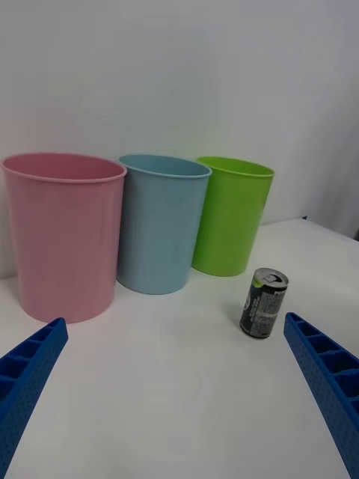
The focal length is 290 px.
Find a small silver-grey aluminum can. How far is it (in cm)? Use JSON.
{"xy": [263, 303], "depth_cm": 42.9}
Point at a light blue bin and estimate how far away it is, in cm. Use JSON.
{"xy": [159, 222], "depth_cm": 46.6}
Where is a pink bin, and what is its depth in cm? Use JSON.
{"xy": [63, 235], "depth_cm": 37.4}
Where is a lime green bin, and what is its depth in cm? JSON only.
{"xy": [230, 215], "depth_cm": 56.5}
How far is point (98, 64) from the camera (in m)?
0.467
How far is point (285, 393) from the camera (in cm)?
37.2
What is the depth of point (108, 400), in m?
0.330
